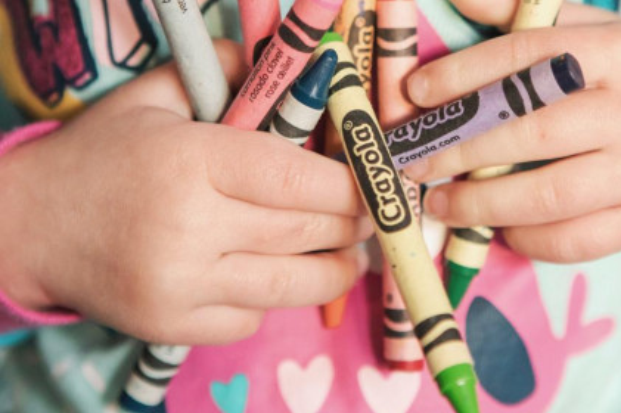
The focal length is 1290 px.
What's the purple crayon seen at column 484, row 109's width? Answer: 0.3 inches
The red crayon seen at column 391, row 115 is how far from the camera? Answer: 11.5 inches
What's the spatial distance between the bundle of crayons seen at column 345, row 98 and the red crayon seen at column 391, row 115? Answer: 1.1 inches
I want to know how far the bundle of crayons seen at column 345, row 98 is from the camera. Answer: 10.5 inches
